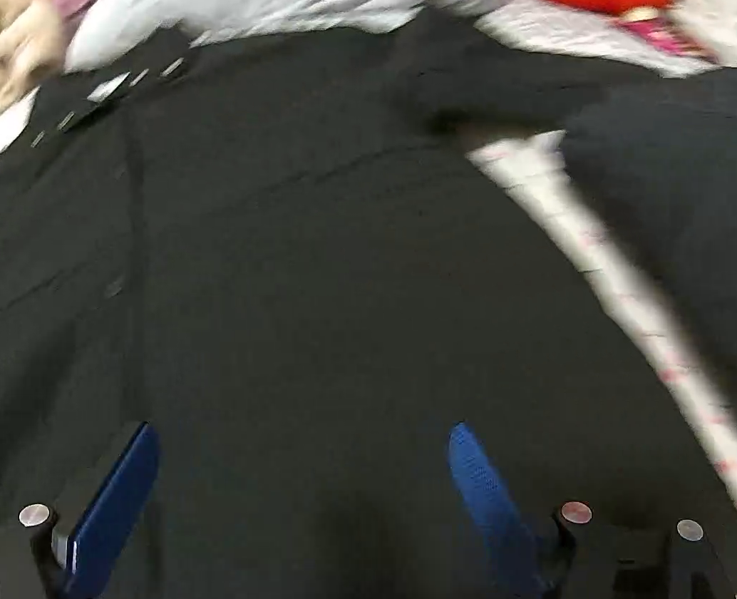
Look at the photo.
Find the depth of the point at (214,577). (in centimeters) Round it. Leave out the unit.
17
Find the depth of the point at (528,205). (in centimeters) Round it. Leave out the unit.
31
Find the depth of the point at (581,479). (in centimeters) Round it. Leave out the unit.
19
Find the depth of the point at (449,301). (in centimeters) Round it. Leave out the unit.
25
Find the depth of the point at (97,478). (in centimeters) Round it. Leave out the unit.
7
